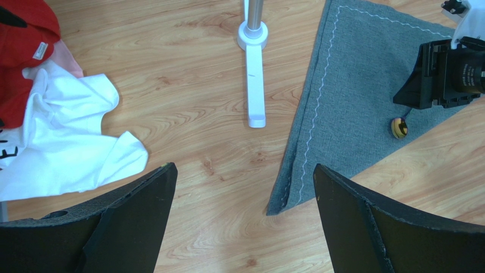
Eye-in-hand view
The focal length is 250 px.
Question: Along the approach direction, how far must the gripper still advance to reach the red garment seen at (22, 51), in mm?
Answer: Around 243 mm

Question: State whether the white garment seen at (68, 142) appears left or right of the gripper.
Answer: Left

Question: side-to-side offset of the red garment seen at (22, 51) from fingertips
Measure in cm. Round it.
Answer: 33 cm left

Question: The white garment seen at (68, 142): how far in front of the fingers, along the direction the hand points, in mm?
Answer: Around 150 mm

